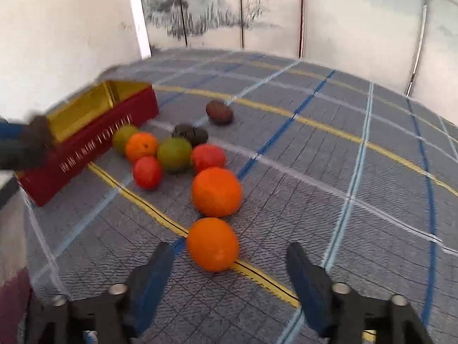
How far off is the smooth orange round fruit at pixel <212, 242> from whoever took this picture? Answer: 13.2cm.
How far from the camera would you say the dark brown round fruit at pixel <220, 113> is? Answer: 26.0cm.
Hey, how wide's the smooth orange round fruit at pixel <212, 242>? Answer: 3.3cm.
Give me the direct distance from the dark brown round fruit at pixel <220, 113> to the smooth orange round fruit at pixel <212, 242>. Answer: 18.2cm.
